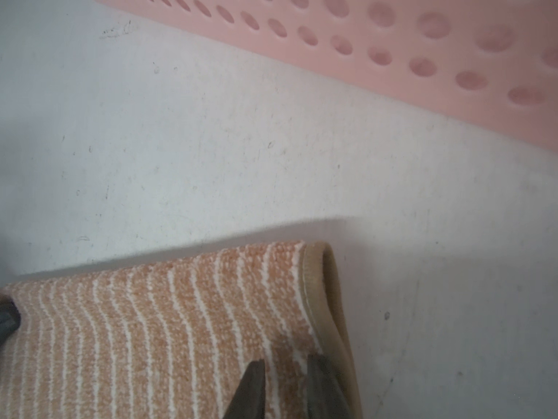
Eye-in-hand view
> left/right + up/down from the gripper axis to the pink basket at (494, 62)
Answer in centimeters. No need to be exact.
The gripper should go 6 cm to the right and 9 cm up.
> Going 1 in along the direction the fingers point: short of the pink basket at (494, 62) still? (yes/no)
no
